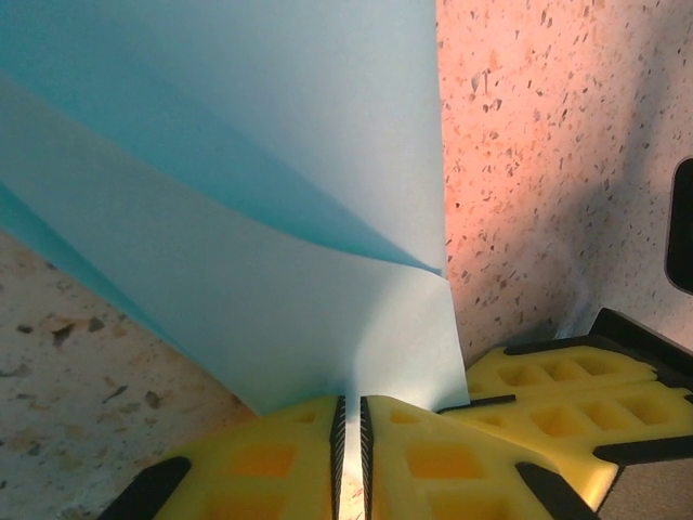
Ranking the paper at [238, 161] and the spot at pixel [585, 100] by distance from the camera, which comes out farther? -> spot at pixel [585, 100]
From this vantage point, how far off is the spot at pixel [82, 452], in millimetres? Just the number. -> 65
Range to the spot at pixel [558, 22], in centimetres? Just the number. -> 10.1
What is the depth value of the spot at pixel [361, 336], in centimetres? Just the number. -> 8.8
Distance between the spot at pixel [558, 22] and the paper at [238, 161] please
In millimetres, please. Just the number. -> 88
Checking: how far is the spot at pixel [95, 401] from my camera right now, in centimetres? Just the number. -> 6.4
